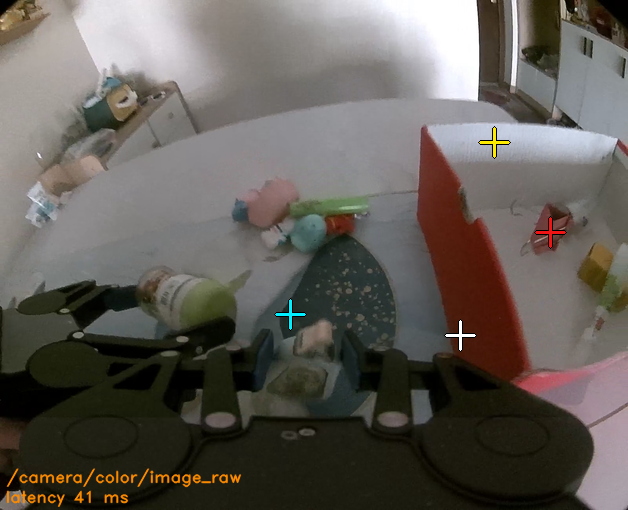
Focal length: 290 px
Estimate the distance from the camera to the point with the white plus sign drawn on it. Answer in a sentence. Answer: The z-distance from the camera to the point with the white plus sign drawn on it is 183 mm.
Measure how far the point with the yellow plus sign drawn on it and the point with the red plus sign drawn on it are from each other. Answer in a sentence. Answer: The actual distance between the point with the yellow plus sign drawn on it and the point with the red plus sign drawn on it is close to 97 mm.
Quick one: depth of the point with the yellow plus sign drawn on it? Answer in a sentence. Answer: The estimated depth of the point with the yellow plus sign drawn on it from the camera is 213 mm.
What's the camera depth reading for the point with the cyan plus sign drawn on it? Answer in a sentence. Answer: The camera is separated from the point with the cyan plus sign drawn on it by 241 mm.
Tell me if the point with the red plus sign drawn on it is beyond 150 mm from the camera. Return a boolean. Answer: true
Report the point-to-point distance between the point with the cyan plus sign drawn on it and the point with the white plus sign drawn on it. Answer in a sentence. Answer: The direct distance between the point with the cyan plus sign drawn on it and the point with the white plus sign drawn on it works out to 135 mm.
